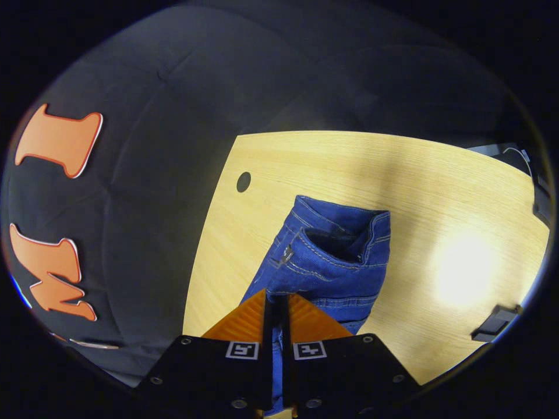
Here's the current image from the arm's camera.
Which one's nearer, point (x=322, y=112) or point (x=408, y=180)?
Point (x=408, y=180) sits closer.
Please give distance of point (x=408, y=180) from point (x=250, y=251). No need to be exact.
Roughly 31 centimeters in a straight line.
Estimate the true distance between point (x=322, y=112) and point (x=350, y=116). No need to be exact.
It comes to 11 centimeters.
